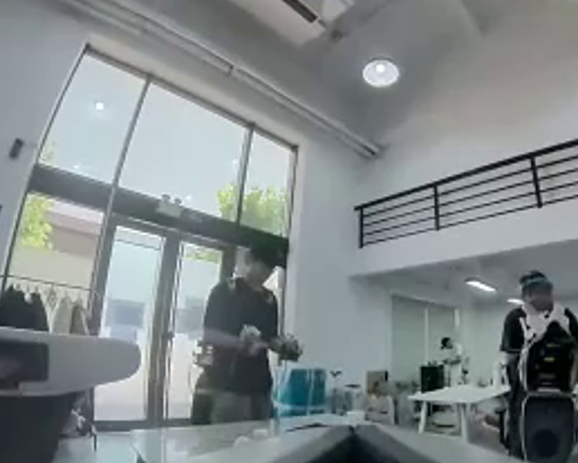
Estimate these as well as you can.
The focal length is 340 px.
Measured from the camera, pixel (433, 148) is 5.14 meters away.
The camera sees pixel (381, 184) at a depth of 5.87 meters.
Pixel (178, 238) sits 4.33 meters from the camera.
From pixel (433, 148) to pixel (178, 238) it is 4.09 meters.
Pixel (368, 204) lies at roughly 5.90 meters from the camera.
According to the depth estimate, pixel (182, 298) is 4.19 meters from the camera.
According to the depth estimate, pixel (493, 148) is 4.24 meters from the camera.
